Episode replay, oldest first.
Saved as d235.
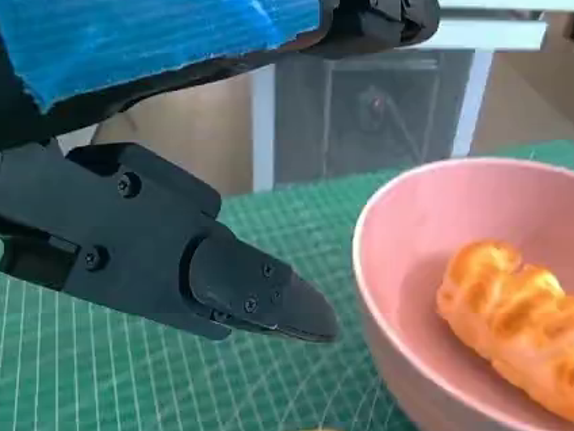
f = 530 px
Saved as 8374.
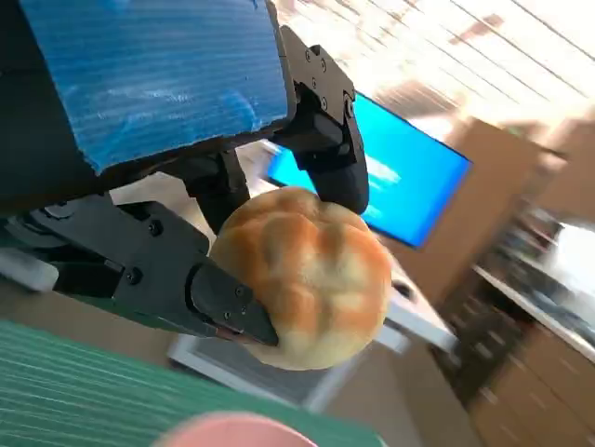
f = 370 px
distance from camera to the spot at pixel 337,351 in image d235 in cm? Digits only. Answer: 32.5
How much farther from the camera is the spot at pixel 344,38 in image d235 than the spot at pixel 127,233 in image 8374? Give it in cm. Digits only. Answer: 3.7
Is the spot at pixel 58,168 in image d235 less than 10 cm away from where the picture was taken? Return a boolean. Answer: True
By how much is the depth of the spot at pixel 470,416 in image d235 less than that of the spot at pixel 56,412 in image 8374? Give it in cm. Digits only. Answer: 12.1
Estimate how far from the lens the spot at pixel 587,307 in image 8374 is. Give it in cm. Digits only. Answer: 231.6
